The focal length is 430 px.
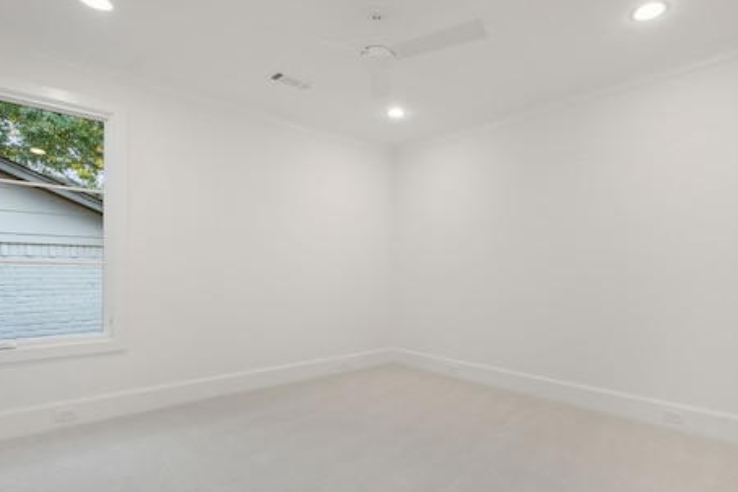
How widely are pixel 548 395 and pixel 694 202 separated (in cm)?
204

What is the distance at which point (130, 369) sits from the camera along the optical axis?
3774 mm

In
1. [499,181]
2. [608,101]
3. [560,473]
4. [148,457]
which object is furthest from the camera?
[499,181]

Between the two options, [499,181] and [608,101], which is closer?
[608,101]

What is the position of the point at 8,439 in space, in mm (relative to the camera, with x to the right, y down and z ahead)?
(-2473, 1366, 3233)

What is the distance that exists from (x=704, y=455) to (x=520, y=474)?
1.28 metres

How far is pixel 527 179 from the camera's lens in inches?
163

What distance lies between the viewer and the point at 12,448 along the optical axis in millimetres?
3055

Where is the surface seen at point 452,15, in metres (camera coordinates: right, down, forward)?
(0.53, -1.40, 2.71)

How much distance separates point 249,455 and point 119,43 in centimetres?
299

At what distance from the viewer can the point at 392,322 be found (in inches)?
218

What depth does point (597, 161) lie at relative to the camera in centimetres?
357

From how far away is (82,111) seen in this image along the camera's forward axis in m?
3.73

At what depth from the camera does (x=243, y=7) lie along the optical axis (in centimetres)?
283

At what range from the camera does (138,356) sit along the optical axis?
12.5 feet

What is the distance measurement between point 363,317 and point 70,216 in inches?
117

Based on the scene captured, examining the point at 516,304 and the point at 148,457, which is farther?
the point at 516,304

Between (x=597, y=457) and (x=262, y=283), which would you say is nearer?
(x=597, y=457)

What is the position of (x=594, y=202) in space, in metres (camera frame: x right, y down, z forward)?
(1.97, -0.38, 3.57)

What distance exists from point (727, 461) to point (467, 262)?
283 cm

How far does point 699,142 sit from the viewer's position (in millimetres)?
2943

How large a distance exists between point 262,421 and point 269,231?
1945 mm

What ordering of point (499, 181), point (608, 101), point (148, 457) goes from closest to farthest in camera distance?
point (148, 457)
point (608, 101)
point (499, 181)
